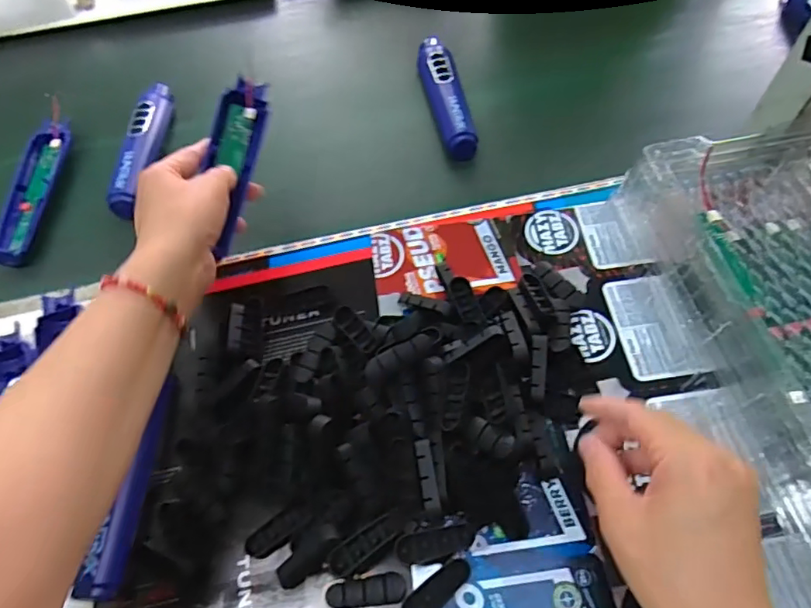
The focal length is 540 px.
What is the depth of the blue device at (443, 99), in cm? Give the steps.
Opposite edges: (426, 38), (466, 162)
True span ≈ 13.5 cm
Span in pixels = sqrt((466 - 426)^2 + (162 - 38)^2) = 130 px
Distance from the camera = focal length * true span / span in pixels = 540 * 13.5 / 130 = 56.1 cm
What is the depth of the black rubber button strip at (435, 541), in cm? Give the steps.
Opposite edges: (395, 553), (474, 537)
True span ≈ 4.8 cm
Span in pixels = sqrt((474 - 395)^2 + (553 - 537)^2) = 81 px
Distance from the camera = focal length * true span / span in pixels = 540 * 4.8 / 81 = 32.0 cm
